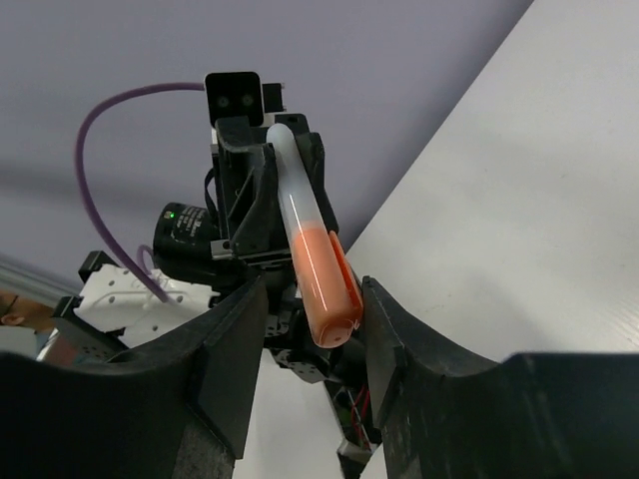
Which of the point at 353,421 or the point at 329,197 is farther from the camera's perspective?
the point at 329,197

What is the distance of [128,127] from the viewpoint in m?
0.594

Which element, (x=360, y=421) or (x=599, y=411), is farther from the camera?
(x=360, y=421)

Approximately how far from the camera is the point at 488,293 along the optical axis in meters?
0.428

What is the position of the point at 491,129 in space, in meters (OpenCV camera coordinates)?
(0.236, -0.156, 0.564)

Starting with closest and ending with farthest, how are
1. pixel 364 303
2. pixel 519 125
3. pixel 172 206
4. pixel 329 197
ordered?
pixel 364 303 < pixel 172 206 < pixel 519 125 < pixel 329 197

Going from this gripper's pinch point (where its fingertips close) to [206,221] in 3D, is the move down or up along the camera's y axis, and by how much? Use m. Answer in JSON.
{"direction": "up", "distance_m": 0.032}

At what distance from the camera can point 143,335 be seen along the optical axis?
1.405 feet

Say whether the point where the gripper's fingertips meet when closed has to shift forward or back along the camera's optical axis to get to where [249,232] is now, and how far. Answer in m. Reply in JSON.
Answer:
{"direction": "forward", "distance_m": 0.061}

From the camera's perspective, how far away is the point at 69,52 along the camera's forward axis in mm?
548

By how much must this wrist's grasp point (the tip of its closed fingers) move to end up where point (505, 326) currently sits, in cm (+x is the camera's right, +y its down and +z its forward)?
(18.4, 7.2, 24.2)

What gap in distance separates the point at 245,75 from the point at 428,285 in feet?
1.138

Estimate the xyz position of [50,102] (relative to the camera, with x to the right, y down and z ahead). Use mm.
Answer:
(-405, -196, 564)

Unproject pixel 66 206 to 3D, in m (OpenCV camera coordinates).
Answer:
(-0.424, -0.050, 0.627)

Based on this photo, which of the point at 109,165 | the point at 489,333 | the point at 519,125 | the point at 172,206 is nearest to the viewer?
the point at 172,206

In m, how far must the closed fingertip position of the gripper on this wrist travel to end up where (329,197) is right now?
0.600

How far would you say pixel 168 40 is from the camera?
1.867ft

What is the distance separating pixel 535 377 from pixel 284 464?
642mm

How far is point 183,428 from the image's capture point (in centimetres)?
6.6

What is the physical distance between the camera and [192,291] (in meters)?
0.399

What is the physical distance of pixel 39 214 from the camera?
24.44 inches

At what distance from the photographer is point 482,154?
553mm

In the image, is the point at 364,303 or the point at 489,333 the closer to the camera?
the point at 364,303

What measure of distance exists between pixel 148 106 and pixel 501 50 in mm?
572

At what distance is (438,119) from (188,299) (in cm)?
56.0

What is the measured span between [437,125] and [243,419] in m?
0.717

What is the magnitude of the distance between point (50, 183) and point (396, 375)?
70.8 centimetres
